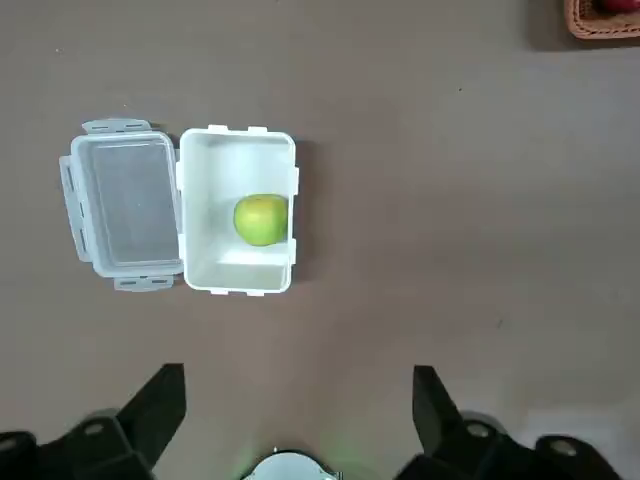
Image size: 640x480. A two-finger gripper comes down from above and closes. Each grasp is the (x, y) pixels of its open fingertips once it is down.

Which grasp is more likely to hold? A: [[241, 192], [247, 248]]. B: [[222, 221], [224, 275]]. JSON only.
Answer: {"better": "A", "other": "misses"}

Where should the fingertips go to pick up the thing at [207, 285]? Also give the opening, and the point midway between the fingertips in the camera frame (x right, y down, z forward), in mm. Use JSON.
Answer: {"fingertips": [[231, 212], [295, 215]], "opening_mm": 90, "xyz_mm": [-81, -45, 546]}

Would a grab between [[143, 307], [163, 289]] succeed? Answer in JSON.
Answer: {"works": false, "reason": "finger_hits_object"}

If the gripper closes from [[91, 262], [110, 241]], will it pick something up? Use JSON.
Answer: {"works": true}

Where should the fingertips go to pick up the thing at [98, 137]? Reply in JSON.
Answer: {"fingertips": [[74, 207], [103, 207]]}

